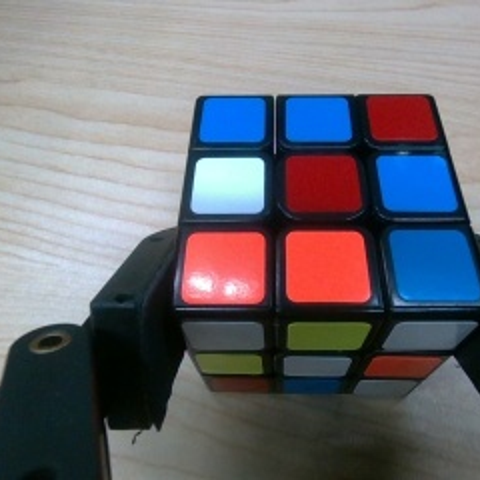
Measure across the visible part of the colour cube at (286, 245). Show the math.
Physical size ≈ 5.2 cm
Opposite edges: (181, 245), (475, 245)
Size in pixels = 475 − 181 = 294 px
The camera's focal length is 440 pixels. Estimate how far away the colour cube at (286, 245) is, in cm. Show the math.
Distance from the camera = focal length × physical size / size in pixels = 440 × 5.2 / 294 = 7.8 cm
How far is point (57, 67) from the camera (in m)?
0.200
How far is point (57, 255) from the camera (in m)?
0.145
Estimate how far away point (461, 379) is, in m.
0.121
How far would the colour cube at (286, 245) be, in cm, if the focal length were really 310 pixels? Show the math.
Distance from the camera = focal length × physical size / size in pixels = 310 × 5.2 / 294 = 5.5 cm
